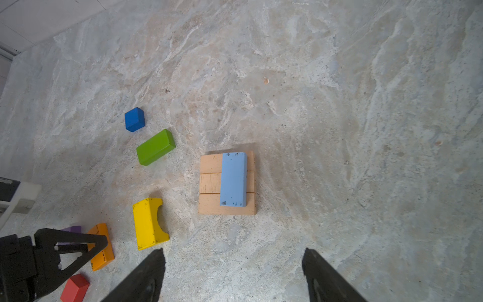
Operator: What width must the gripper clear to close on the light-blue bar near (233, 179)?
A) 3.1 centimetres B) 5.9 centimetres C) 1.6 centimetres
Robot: A
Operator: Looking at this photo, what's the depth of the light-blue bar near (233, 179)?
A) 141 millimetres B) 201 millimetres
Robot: B
